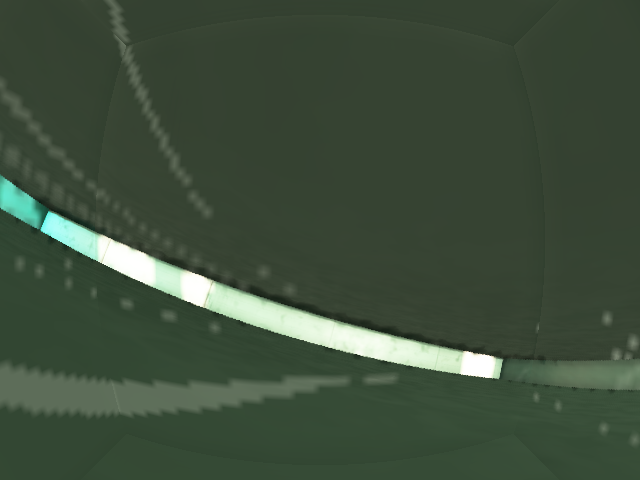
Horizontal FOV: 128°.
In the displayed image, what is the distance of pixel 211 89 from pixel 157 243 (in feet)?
1.74

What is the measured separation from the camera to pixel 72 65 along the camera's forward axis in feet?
0.27

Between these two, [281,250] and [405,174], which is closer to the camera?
[405,174]

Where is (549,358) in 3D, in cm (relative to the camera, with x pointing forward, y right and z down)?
(73.4, 82.4, 42.5)

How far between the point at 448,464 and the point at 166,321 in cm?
22.6

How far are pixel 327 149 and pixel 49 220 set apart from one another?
1359 mm

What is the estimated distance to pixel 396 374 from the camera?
40.2cm

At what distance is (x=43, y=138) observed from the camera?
16.8 centimetres

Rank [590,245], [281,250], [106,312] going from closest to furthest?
[590,245]
[106,312]
[281,250]

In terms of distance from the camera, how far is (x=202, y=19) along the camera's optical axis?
0.06 m

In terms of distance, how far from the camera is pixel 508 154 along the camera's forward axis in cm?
8.0

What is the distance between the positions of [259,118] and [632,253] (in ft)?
0.68

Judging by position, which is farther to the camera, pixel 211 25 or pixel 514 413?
pixel 514 413

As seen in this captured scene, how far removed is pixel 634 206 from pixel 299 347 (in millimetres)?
503

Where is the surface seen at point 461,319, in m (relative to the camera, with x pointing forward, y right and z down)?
(0.377, 0.209, 0.117)

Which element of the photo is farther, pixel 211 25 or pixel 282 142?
pixel 282 142

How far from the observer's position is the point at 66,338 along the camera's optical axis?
0.06m

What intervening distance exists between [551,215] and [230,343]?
0.25 meters

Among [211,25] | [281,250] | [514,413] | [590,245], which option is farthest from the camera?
[281,250]

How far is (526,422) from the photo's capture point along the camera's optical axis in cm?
12.1

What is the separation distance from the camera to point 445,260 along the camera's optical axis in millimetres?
185

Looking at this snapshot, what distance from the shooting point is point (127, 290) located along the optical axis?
0.33m

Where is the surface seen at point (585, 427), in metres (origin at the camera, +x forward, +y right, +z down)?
(0.093, 0.162, 0.115)
